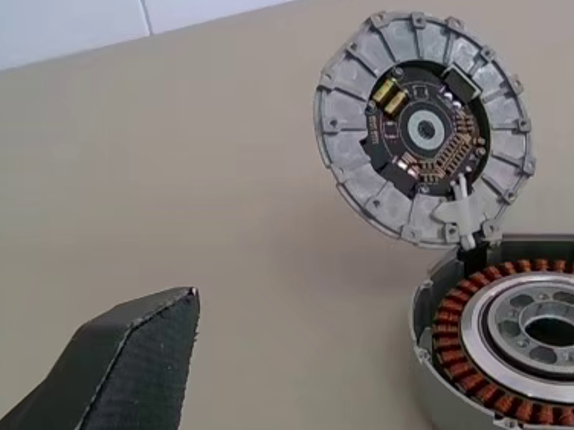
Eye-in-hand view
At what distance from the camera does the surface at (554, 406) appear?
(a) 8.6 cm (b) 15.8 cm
(b)

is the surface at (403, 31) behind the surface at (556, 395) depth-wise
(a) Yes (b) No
(a)

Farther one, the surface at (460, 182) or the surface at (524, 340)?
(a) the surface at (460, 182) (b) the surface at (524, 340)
(a)

